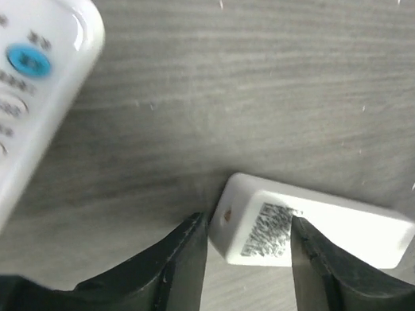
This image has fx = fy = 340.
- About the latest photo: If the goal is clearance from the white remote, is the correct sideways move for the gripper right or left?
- Right.
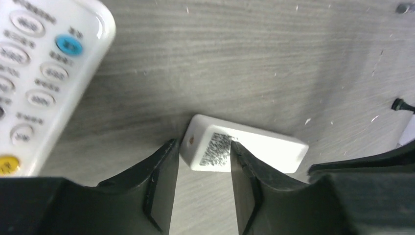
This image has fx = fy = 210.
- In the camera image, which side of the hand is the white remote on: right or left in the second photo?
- Left.
